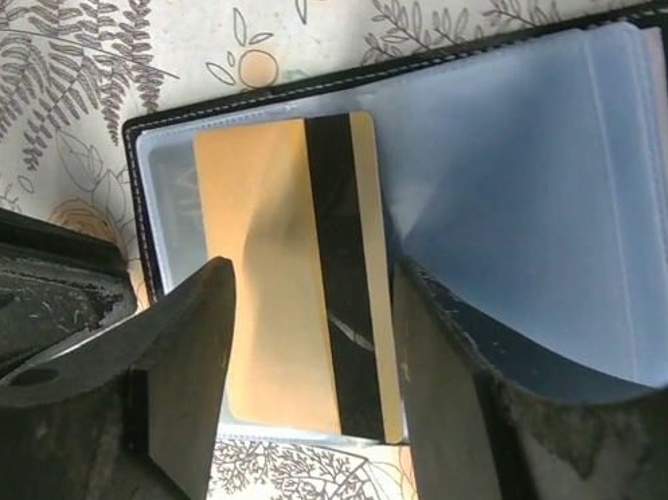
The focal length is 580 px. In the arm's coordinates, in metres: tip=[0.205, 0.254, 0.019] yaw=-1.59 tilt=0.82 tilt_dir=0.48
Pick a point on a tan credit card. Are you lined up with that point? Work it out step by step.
Tan credit card: pixel (286, 172)
Spot straight below the gripper: (311, 270)
Error right in the image: about -0.007 m
Error up in the image: about 0.025 m
Image right, in the arm's axes = (cos(yaw), sin(yaw)) = (cos(-1.59), sin(-1.59)) = (-0.019, -1.000)
Image up, in the arm's axes = (-sin(yaw), cos(yaw)) = (1.000, -0.019)
Move = error right * image right + error up * image up = -0.007 * (-0.019, -1.000) + 0.025 * (1.000, -0.019) = (0.025, 0.007) m
New position = tip + move = (0.205, 0.254) + (0.025, 0.007) = (0.230, 0.261) m
Length of the move = sqrt(0.025^2 + 0.007^2) = 0.026 m
Lined up (within 0.02 m)? 0.026 >= 0.02, so no
